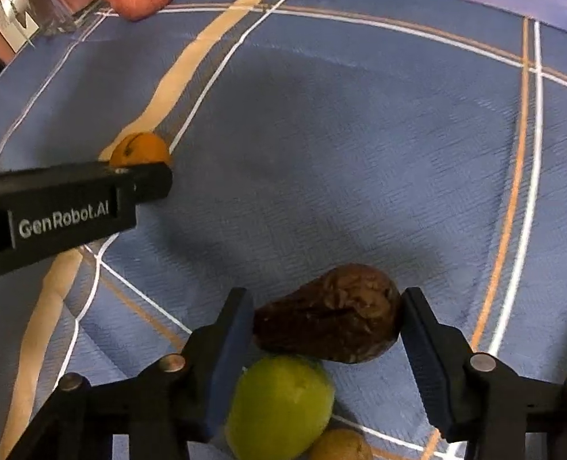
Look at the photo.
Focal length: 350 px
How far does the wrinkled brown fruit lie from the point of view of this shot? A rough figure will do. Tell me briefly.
10 centimetres, roughly.
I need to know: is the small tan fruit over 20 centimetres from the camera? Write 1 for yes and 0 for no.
0
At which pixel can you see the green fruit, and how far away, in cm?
(279, 414), 11 centimetres
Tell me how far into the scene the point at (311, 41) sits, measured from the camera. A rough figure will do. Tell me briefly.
About 21 centimetres from the camera.
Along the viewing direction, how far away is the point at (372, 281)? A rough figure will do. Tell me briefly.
Approximately 10 centimetres.
